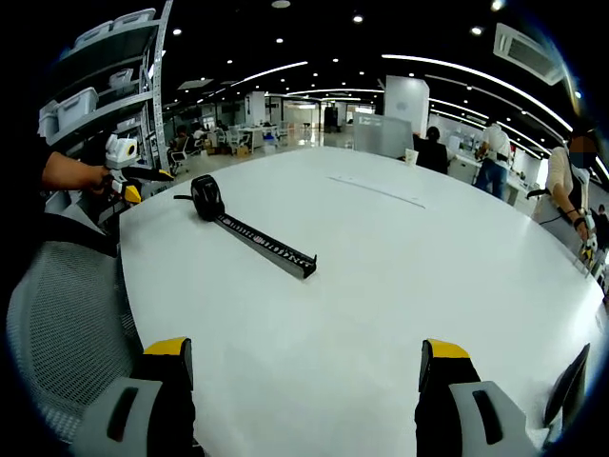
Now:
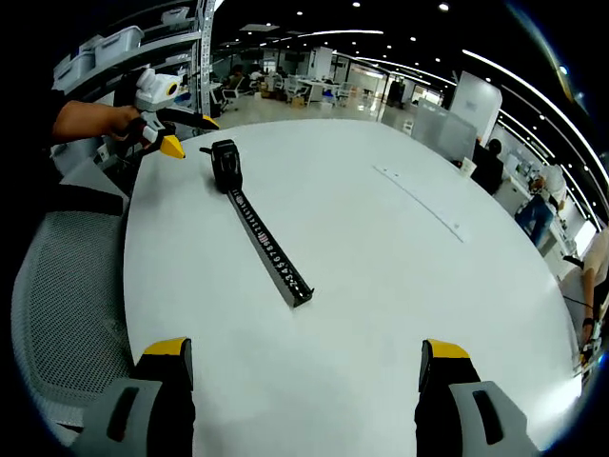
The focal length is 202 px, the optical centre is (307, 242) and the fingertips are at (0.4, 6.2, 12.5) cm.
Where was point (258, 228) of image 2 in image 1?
[251, 235]
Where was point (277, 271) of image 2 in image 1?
[280, 257]
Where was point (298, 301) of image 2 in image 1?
[307, 271]
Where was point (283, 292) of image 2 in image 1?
[290, 270]
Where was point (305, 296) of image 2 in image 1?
[310, 266]
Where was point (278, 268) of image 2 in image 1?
[279, 254]
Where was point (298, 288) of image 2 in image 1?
[302, 262]
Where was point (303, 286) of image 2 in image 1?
[306, 258]
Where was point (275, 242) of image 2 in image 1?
[270, 238]
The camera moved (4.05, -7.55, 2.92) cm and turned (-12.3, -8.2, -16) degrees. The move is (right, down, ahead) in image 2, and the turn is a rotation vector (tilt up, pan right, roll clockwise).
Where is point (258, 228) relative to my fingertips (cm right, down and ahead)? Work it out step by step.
Same point in image 1: (251, 235)
Lens distortion: small
Without the rotation = (251, 235) rotated by (12.3, 8.2, 16) degrees = (290, 180)
Disparity in y = 180 − 228 = -48 px
Pixels from centre = 180 − 242 = -62 px
Depth = (focal length × move down − pixels from centre × move ahead) ÷ disparity = (202 × (-7.55) − (-62) × 2.92) ÷ (-48) = (-1525.1 − (-181.04)) ÷ (-48) = -1344.06 ÷ (-48) = 28.0 cm
Right of the camera ≈ -7.0 cm
Down from the camera ≈ -2.0 cm
From the fingertips = (right, down, depth) − fingertips = (-7.0, -2.0, 28.0) − (0.4, 6.2, 12.5) = (-7.4, -8.2, 15.5) cm
Between the fingers? no
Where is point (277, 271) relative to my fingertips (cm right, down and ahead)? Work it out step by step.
Same point in image 1: (280, 257)
Lens distortion: small
Without the rotation = (280, 257) rotated by (12.3, 8.2, 16) degrees = (312, 210)
Disparity in y = 210 − 271 = -61 px
Pixels from centre = 210 − 242 = -32 px
Depth = (focal length × move down − pixels from centre × move ahead) ÷ disparity = (202 × (-7.55) − (-32) × 2.92) ÷ (-61) = (-1525.1 − (-93.44)) ÷ (-61) = -1431.66 ÷ (-61) = 23.5 cm
Right of the camera = (x − centre x) × depth ÷ focal length = (277 − 307) × 23.5 ÷ 202 = -3.5 cm
Down from the camera = (y − centre y) × depth ÷ focal length = (271 − 242) × 23.5 ÷ 202 = 3.4 cm
From the fingertips = (right, down, depth) − fingertips = (-3.5, 3.4, 23.5) − (0.4, 6.2, 12.5) = (-3.9, -2.8, 11.0) cm
Between the fingers? no
